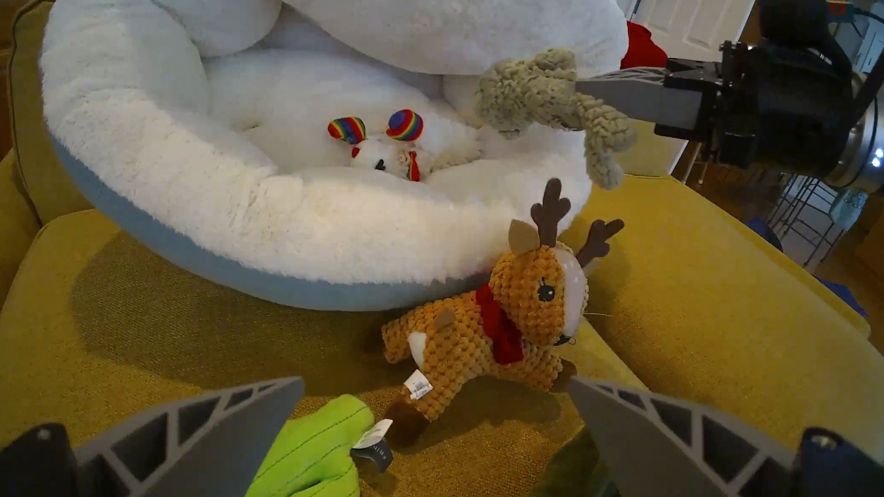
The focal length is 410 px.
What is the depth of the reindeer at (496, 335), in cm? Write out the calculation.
Actual span ≈ 21.8 cm
Opposite edges: (391, 427), (623, 224)
Span in the image = √((623 - 391)² + (427 - 224)²) = 308 px
Depth = focal length · actual span / span in the image = 410 · 21.8 / 308 = 29.0 cm
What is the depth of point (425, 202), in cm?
30.1
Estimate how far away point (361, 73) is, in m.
0.435
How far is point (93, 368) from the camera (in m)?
0.261
